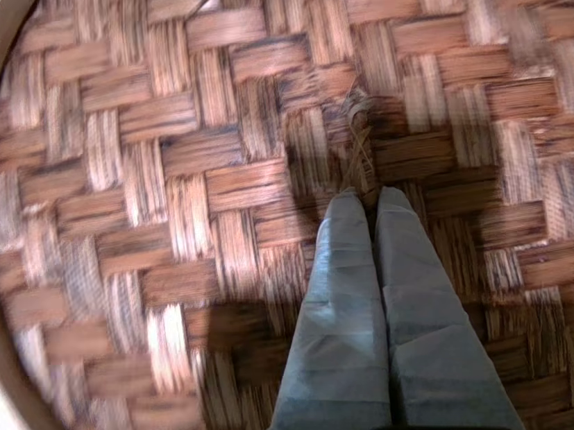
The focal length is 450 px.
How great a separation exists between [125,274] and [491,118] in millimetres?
151

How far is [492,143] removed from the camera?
6.40 inches

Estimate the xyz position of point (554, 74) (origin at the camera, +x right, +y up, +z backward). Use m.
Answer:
(0.105, 0.055, -0.166)

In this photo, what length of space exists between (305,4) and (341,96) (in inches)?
1.56

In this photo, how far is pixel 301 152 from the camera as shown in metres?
0.171

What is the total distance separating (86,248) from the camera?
0.177 metres

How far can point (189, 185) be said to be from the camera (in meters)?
0.179

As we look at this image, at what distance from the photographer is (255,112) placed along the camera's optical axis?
17.6 centimetres

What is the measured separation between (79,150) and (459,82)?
0.149m

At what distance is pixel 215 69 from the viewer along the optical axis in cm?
17.9

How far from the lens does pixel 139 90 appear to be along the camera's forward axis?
0.180m

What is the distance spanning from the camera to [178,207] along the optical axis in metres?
0.180

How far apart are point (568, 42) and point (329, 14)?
0.311ft

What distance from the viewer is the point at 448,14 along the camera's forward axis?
170 millimetres

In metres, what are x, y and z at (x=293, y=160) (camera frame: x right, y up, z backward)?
(0.003, 0.021, -0.171)

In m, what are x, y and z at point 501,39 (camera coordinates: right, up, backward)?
(0.085, 0.069, -0.168)

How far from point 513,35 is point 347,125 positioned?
76 millimetres
